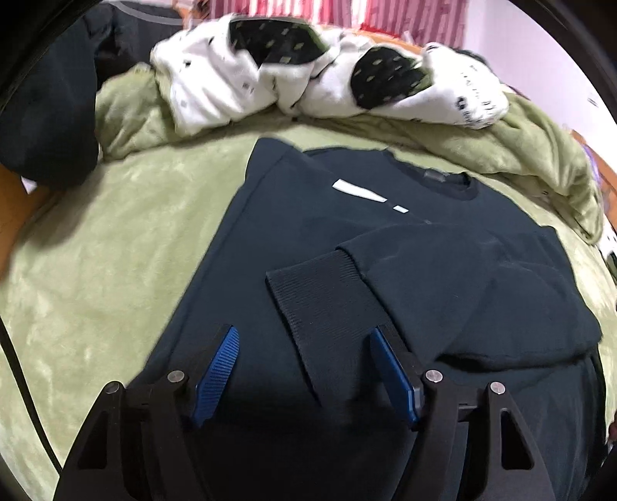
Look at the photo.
> Looking at this photo, what's the depth of the small white logo at (358, 191) (mm)?
231
> Need the closer of the dark navy sweatshirt at (308, 231) and the spot at pixel (236, 442) to the camera.
spot at pixel (236, 442)
> Tell me whether the spot at pixel (161, 212) is closer to the camera than the spot at pixel (390, 109).
Yep.
> Has the spot at pixel (436, 270) got more than 80 millimeters of space between it and the camera?
Yep.
> Depth check: is the spot at pixel (258, 221) in front of the spot at pixel (295, 373) from the camera's point of view?
Nope.
